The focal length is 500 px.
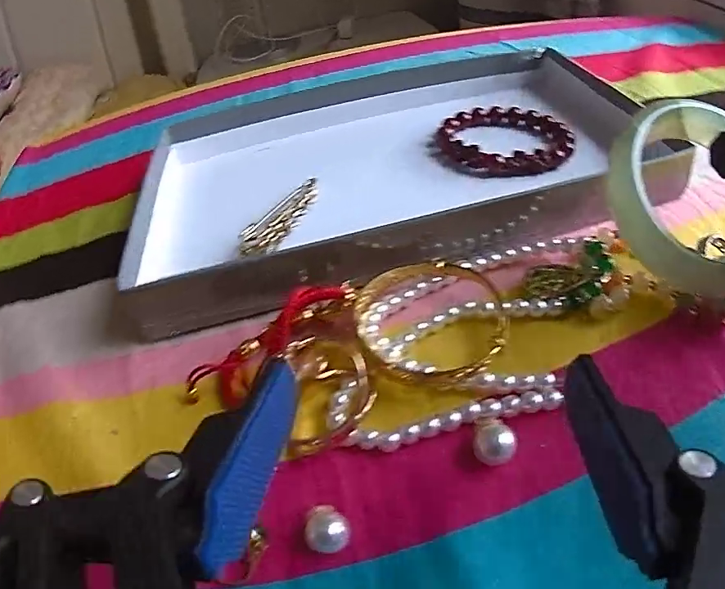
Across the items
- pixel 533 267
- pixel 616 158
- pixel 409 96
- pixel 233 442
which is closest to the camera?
pixel 233 442

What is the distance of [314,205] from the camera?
0.27 m

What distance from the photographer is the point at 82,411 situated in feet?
0.65

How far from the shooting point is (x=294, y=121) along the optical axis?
1.085 feet

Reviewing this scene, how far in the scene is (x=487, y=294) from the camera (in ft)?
0.69

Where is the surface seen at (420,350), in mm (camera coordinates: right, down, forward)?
(22, 22, 196)

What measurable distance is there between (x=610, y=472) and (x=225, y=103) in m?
0.42

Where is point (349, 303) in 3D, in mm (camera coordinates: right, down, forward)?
(-5, 3, 196)

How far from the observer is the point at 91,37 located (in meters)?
0.92

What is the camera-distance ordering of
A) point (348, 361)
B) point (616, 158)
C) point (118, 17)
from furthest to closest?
1. point (118, 17)
2. point (348, 361)
3. point (616, 158)

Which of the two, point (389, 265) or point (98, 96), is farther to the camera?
point (98, 96)

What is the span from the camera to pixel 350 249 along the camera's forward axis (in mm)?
204

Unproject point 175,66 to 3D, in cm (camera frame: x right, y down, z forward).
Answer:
(-44.1, -49.9, 101.0)

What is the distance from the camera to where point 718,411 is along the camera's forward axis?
14.8cm

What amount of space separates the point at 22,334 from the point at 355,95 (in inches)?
10.41

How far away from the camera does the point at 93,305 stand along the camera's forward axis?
24.5 cm

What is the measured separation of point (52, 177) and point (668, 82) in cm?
53.0

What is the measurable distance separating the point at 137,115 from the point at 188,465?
17.52 inches

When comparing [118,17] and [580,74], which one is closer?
[580,74]

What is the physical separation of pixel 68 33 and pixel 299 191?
103.7 cm

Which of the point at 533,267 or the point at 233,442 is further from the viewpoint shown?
the point at 533,267

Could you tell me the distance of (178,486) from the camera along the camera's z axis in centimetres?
7.4

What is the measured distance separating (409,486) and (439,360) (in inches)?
2.07
